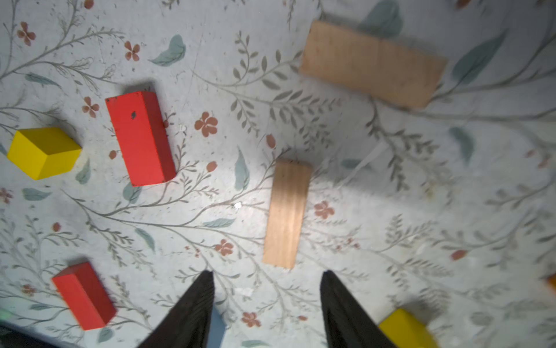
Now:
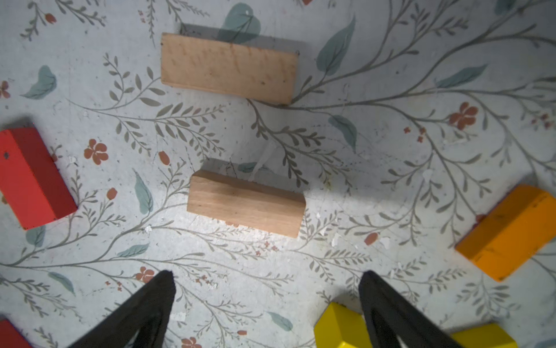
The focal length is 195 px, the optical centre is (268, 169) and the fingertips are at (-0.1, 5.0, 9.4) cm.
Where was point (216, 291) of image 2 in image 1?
[288, 274]
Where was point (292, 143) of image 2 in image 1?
[403, 147]
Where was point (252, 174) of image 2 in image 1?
[354, 171]
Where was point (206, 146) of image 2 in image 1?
[314, 136]
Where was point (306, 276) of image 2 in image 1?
[381, 278]
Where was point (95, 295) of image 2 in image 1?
[173, 257]
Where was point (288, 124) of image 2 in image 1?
[405, 128]
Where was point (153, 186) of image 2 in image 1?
[253, 166]
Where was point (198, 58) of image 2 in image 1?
[343, 50]
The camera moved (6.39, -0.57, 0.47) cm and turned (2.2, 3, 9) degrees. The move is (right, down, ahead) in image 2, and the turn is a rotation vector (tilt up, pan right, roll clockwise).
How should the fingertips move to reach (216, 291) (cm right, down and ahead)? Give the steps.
Match in image 1: (288, 274)
Lens distortion: small
With the camera's turn undone = (288, 274) rotated by (-2.2, -3, -9) degrees = (295, 279)
Shift in x = 295 - 216 = 79 px
Pixels from centre = 295 - 268 = 27 px
Depth = (focal length * move right - pixels from centre * move ahead) / shift = (195 * 6.39 - 27 * 0.47) / 79 = (1246.05 - 12.69) / 79 = 1233.36 / 79 = 15.6 cm
Right of the camera: about -4.2 cm
Down from the camera: about 9.0 cm
From the fingertips = (right, down, depth) - fingertips = (-4.2, 9.0, 15.6) - (-0.1, 5.0, 9.4) = (-4.1, 4.0, 6.2) cm
If I closed now, would that point be between the fingertips? no
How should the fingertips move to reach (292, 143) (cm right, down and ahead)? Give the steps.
Match in image 1: (403, 147)
Lens distortion: small
With the camera's turn undone = (403, 147) rotated by (-2.2, -3, -9) degrees = (384, 136)
Shift in x = 384 - 292 = 92 px
Pixels from centre = 384 - 268 = 116 px
Depth = (focal length * move right - pixels from centre * move ahead) / shift = (195 * 6.39 - 116 * 0.47) / 92 = (1246.05 - 54.52) / 92 = 1191.53 / 92 = 13.0 cm
Right of the camera = (x - centre x) * depth / focal length = (292 - 268) * 13.0 / 195 = 1.6 cm
Down from the camera = (y - centre y) * depth / focal length = (143 - 169) * 13.0 / 195 = -1.7 cm
From the fingertips = (right, down, depth) - fingertips = (1.6, -1.7, 13.0) - (-0.1, 5.0, 9.4) = (1.7, -6.7, 3.6) cm
If I closed now, would that point be between the fingertips? no
